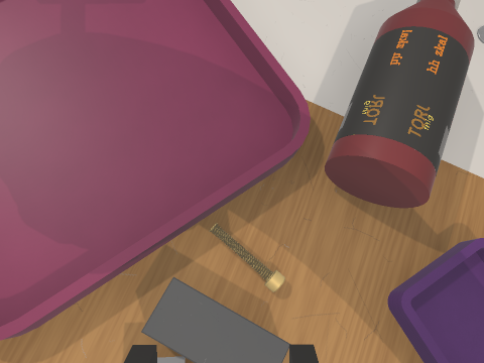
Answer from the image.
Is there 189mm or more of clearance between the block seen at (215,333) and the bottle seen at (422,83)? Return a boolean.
False
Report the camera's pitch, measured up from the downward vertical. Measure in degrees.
18
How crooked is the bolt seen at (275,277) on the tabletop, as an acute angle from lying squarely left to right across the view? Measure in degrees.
40
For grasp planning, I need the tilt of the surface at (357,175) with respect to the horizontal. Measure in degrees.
90
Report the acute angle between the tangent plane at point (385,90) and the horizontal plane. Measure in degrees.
39
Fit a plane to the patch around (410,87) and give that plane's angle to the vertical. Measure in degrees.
75
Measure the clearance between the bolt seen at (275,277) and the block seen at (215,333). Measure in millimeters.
23
